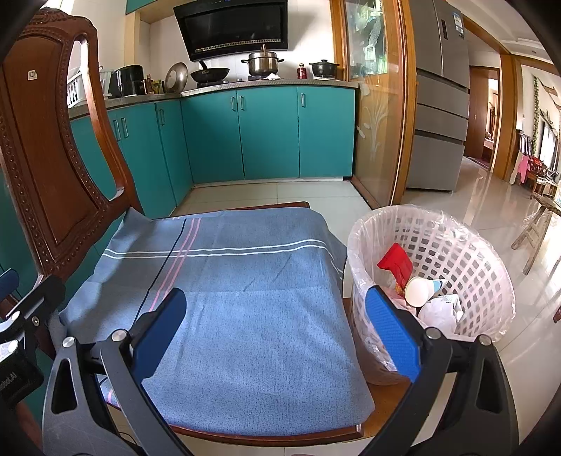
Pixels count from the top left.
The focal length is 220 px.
Depth-wise, which is further back, pixel 185,100 or pixel 255,232?
pixel 185,100
depth check: pixel 172,187 beyond pixel 286,163?
nope
I want to know how far pixel 323,210 is from pixel 172,187. In m, please. Number only.
1.0
Is the distance from the camera to pixel 265,137 smaller than the distance from the camera to pixel 124,143?
nope
Estimate depth: pixel 323,210. In m, please. Number only.
1.3
Please estimate how far pixel 255,232 lies from pixel 124,143. In m, please. Number only.
0.8
